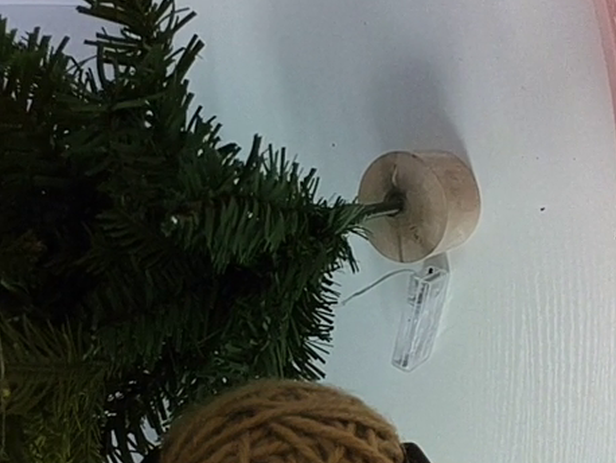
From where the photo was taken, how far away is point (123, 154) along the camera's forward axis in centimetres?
10.0

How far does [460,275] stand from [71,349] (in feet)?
0.924

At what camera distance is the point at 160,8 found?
0.112 metres

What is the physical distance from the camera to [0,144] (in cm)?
8.8

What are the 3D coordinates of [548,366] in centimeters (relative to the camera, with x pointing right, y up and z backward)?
(16.6, -9.2, -28.1)

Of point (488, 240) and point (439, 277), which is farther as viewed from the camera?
point (439, 277)

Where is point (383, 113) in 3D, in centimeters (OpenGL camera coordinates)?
(6.0, 9.3, -35.5)

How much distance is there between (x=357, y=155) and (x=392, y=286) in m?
0.112

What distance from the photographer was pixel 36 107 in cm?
9.2

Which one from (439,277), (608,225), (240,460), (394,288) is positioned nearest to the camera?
(240,460)

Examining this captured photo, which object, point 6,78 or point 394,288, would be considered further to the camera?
point 394,288

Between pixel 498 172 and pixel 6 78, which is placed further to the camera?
pixel 498 172

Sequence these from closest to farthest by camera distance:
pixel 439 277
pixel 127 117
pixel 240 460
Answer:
1. pixel 240 460
2. pixel 127 117
3. pixel 439 277

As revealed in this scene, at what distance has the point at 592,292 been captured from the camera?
0.831 ft

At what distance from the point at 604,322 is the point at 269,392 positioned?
0.847 ft

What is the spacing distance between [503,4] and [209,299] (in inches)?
10.37

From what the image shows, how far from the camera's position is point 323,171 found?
0.415 metres

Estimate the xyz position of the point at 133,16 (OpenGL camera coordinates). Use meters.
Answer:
(-0.045, 0.057, -0.107)

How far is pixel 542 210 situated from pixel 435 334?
0.426ft

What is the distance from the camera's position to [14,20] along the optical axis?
0.573 metres

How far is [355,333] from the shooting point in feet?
1.363

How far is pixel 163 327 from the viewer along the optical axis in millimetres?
133

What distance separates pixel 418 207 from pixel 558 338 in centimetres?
13.1
